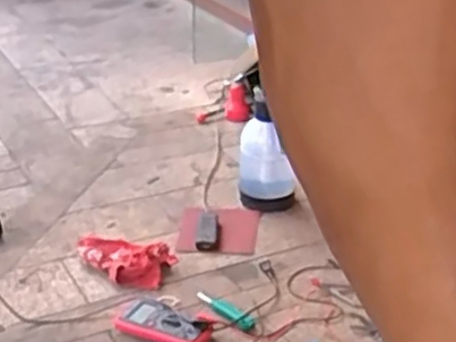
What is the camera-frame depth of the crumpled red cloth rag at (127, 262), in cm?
169.5
